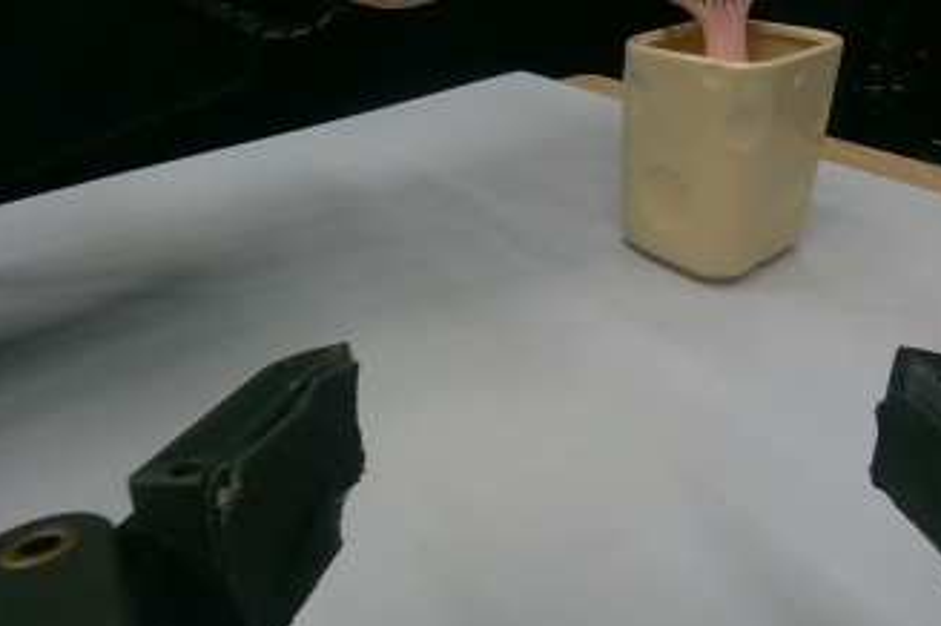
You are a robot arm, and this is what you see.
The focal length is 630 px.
- Is the cream-coloured container seen at (724,119) too wide for the robot's fingers, which open to 15 cm?
= No
- Would moving the pink brush seen at (730,38) left or right bring it to the horizontal centre of the image?
= left
- Imagine sliding the cream-coloured container seen at (724,119) to where the pink brush seen at (730,38) is: how far left/right, up/down and forward/back does it go, by the camera's axes? Give it in centimetres. Round it. Count right and up and forward as positive.
= +1, +5, +3
